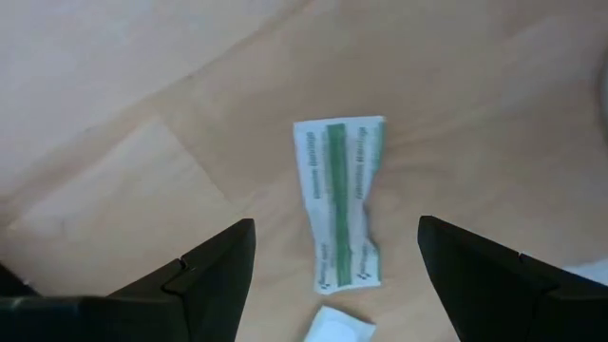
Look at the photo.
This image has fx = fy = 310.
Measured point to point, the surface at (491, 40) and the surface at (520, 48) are 1.1 centimetres apart.
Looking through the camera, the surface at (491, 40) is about 10.4 centimetres away.
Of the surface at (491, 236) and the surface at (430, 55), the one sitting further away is the surface at (491, 236).
